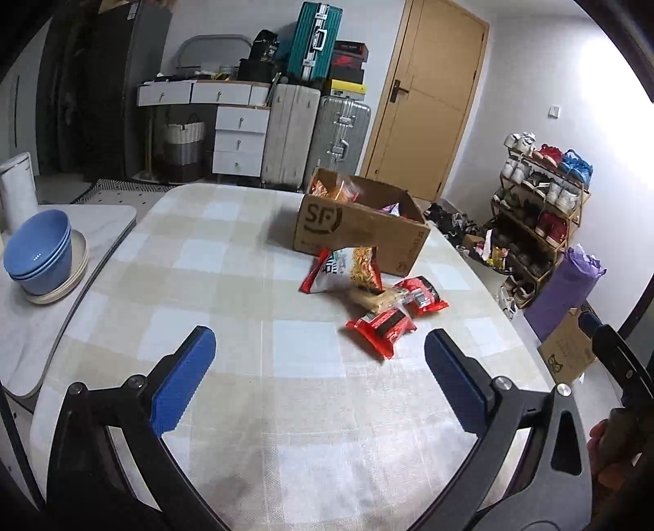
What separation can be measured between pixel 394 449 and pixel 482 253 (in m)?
1.212

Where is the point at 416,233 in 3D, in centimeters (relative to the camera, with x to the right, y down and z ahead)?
(17.0, -4.3, 42.3)

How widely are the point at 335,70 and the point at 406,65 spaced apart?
0.990m

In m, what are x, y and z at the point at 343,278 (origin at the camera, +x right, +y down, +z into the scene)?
(0.036, 0.031, 0.379)

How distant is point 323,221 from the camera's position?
17.15 inches

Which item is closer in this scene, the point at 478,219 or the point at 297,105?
the point at 297,105

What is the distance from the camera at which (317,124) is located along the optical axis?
1.681 m

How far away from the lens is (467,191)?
2487mm

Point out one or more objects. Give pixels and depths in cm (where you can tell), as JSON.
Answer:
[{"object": "cardboard box", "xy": [360, 227], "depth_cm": 43.6}, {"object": "shoe rack", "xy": [539, 204]}, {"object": "tan bar", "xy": [374, 300], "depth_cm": 34.5}, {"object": "noodle-snack bag", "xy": [348, 269], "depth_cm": 37.4}]

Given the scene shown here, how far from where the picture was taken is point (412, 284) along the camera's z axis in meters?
0.397

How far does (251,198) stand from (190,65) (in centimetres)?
208.8

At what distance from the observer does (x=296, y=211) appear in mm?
596

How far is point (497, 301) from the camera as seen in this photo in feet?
3.963

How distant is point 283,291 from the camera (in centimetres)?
36.4

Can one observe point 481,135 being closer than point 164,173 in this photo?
No

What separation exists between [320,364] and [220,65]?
2.399 metres

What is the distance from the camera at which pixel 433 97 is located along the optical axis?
2.138 metres

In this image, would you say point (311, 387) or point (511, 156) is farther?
point (511, 156)
